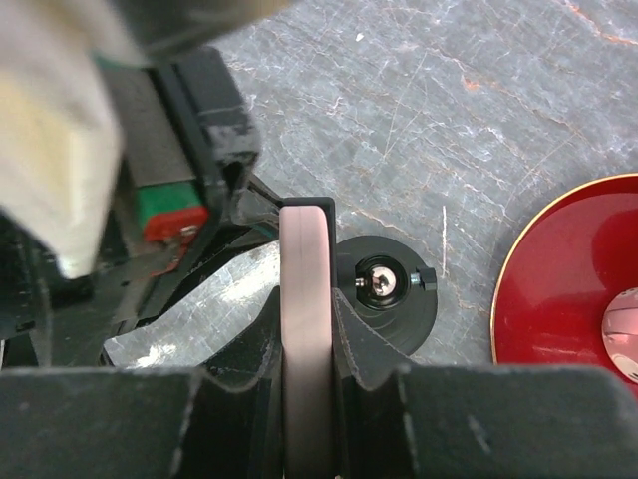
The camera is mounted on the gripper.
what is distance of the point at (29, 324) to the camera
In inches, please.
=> 3.0in
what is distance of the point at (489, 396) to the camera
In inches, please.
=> 1.3in
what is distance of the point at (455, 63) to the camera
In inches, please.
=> 15.9in
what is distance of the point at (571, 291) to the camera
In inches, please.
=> 13.8in
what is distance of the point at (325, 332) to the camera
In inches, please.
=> 3.6in
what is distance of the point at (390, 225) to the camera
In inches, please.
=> 14.6in
